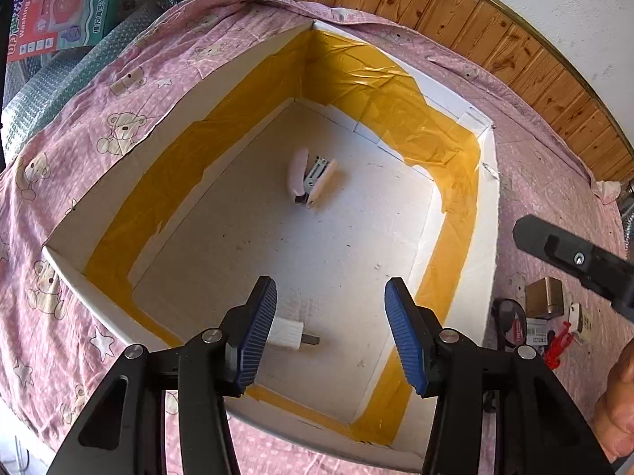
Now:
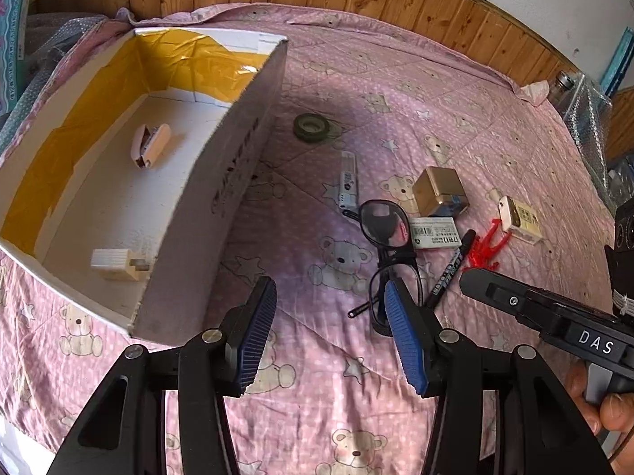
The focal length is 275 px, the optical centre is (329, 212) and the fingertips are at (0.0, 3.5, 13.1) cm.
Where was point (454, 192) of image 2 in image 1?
[558, 303]
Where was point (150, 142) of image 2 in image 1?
[317, 178]
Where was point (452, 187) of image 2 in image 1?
[557, 298]
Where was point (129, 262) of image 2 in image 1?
[301, 338]
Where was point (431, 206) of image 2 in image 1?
[540, 311]
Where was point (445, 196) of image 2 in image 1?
[554, 306]
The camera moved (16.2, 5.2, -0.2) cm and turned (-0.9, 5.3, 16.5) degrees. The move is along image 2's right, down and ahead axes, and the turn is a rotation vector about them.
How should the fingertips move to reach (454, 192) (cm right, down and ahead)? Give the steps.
Match in image 1: (558, 303)
Lens distortion: too large to triangulate
Depth by eye ≈ 28.6 cm
Right of the camera ≈ 14.1 cm
Down from the camera ≈ -2.2 cm
Offset = (right, down, depth) - fingertips = (14.1, -2.2, 28.6) - (0.0, 3.5, 13.1) = (14.1, -5.7, 15.5) cm
Between the fingers? no
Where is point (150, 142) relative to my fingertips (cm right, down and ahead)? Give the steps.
Match in image 1: (317, 178)
Lens distortion: too large to triangulate
Depth by eye ≈ 25.8 cm
Right of the camera ≈ -20.5 cm
Down from the camera ≈ -7.9 cm
Offset = (right, down, depth) - fingertips = (-20.5, -7.9, 25.8) - (0.0, 3.5, 13.1) = (-20.5, -11.4, 12.7) cm
Between the fingers? no
